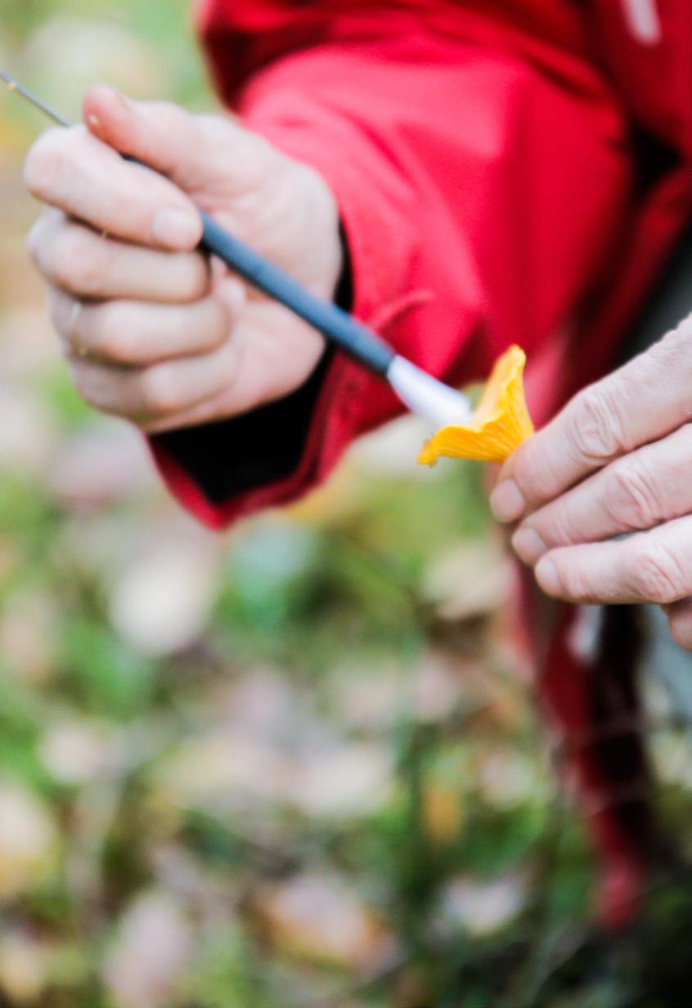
Camera-to-orange chanterelle mushroom at (489, 418) range?

39.6 cm.

